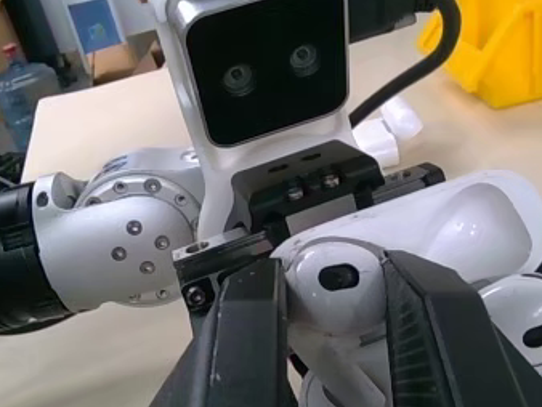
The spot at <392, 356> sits 90 millimetres from the camera.
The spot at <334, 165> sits 166 millimetres from the camera.
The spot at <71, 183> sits 264 millimetres from the camera.
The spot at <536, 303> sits 109 millimetres from the camera.
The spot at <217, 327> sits 74 millimetres from the camera.
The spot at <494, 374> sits 65 millimetres from the camera.
